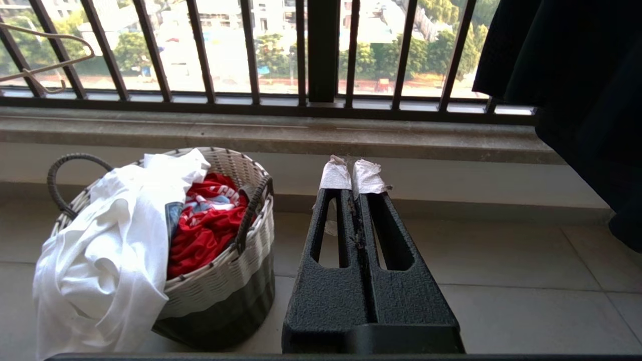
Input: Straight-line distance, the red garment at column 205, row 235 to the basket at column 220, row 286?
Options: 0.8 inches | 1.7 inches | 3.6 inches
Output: 3.6 inches
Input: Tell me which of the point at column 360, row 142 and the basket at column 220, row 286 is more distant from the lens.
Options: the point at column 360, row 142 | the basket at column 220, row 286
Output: the point at column 360, row 142
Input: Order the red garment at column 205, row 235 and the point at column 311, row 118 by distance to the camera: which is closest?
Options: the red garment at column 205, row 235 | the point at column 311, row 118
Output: the red garment at column 205, row 235
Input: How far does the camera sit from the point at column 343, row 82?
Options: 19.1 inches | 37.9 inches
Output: 37.9 inches
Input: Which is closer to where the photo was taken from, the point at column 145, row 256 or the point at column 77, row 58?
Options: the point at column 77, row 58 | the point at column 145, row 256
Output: the point at column 145, row 256
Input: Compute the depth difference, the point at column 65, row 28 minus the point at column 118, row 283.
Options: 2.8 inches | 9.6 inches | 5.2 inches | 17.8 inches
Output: 17.8 inches
